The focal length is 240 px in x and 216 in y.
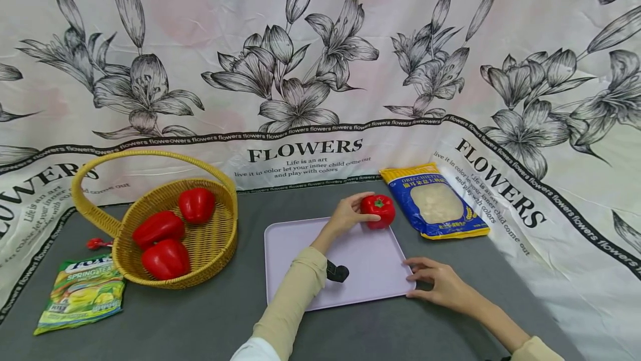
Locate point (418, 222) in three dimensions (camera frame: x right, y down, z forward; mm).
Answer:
(258, 115, 607)

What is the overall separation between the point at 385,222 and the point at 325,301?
0.748ft

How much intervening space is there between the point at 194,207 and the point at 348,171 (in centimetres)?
42.2

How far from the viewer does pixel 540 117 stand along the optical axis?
19.53 inches

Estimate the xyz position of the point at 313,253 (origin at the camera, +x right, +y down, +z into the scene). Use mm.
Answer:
(-4, 137, 415)

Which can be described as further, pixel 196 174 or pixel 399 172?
pixel 399 172

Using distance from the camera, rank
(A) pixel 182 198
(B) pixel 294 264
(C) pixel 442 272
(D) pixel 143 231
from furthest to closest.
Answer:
(A) pixel 182 198 > (D) pixel 143 231 > (C) pixel 442 272 > (B) pixel 294 264

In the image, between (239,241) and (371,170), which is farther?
(371,170)

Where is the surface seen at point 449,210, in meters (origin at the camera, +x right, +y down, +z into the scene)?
(0.345, 0.083, 0.627)

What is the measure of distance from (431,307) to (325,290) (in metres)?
0.208

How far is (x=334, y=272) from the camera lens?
0.429 metres

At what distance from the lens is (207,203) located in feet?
1.908

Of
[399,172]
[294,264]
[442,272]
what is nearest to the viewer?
[294,264]

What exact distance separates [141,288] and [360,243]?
0.470 metres

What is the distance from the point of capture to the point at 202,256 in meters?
0.528

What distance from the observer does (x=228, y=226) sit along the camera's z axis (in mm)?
576

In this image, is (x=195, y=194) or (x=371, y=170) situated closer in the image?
(x=195, y=194)

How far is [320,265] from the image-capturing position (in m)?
0.407

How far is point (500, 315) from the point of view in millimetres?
388

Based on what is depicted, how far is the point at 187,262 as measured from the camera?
495mm

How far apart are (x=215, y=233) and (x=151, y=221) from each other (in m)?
0.131

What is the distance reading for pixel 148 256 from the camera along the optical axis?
0.459 m

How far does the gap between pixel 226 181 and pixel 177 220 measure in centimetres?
18.5
